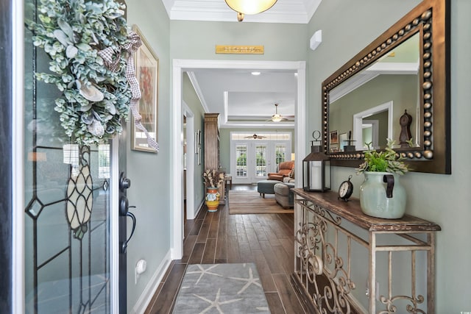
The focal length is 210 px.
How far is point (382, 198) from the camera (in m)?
0.999
